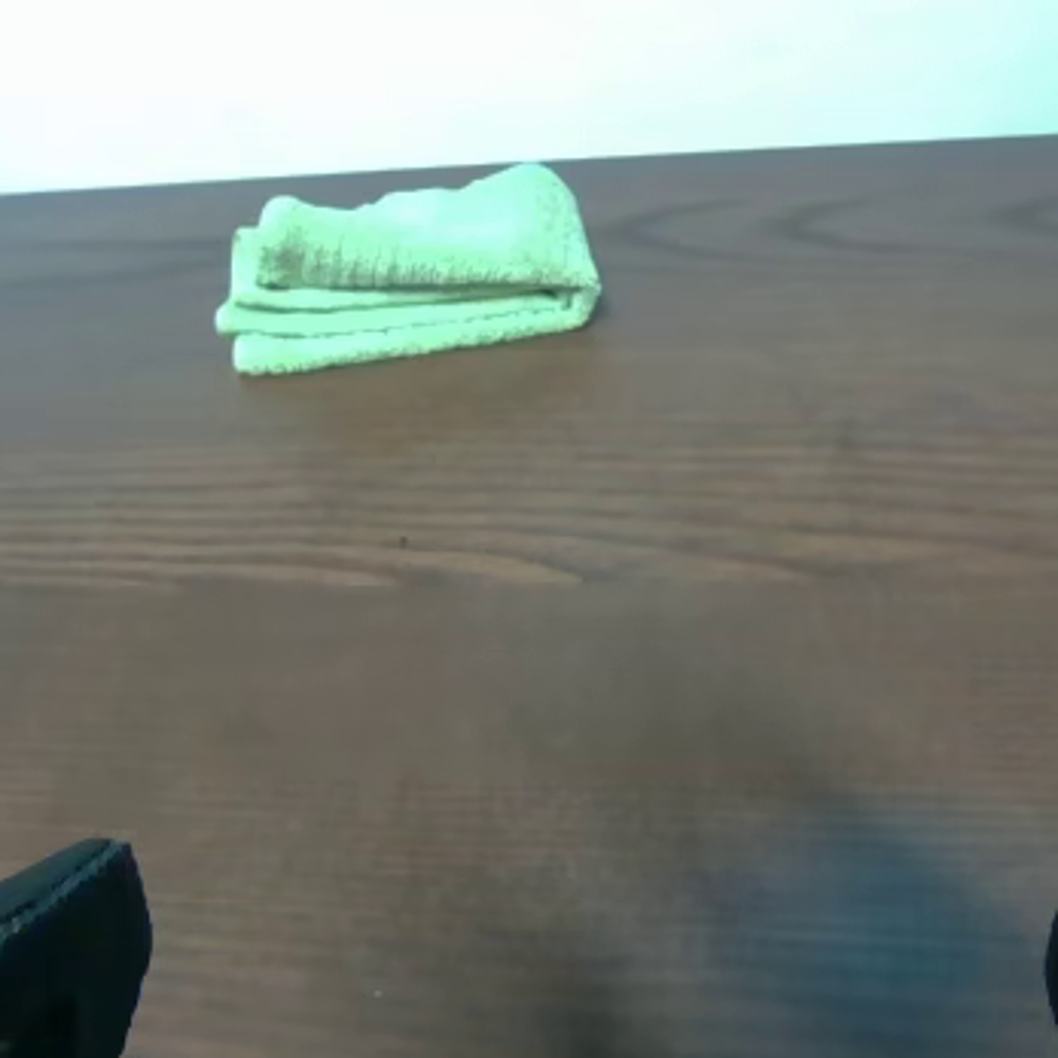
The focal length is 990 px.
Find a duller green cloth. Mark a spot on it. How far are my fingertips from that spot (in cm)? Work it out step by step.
Where the fingertips would meet: pixel (579, 900), depth: about 9.5 cm
Duller green cloth: pixel (422, 272), depth: about 43.1 cm
Ahead = object depth - fingertip depth = 43.1 - 9.5 = 33.6 cm
Right of the fingertips: about -7.2 cm
Down from the fingertips: about -15.5 cm
Total distance = sqrt(ahead^2 + right^2 + down^2) = sqrt(33.6^2 + (-7.2)^2 + (-15.5)^2) = 37.7 cm
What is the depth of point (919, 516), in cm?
33.8
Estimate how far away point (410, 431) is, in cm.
39.8
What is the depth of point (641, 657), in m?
0.303
